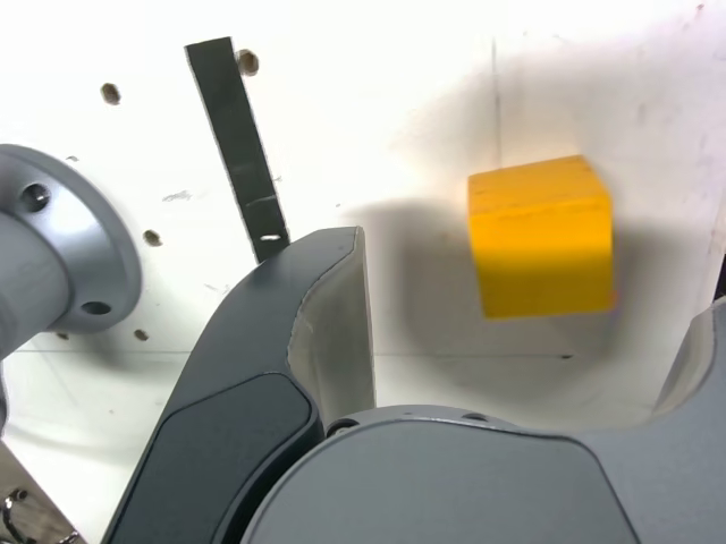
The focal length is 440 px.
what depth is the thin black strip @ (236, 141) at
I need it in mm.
180 mm

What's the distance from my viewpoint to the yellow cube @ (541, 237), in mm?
131 mm

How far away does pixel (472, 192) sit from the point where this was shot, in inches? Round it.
6 in

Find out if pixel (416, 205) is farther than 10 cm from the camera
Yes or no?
yes

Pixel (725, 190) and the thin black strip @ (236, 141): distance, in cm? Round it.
18 cm

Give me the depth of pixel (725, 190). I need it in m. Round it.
0.15 m

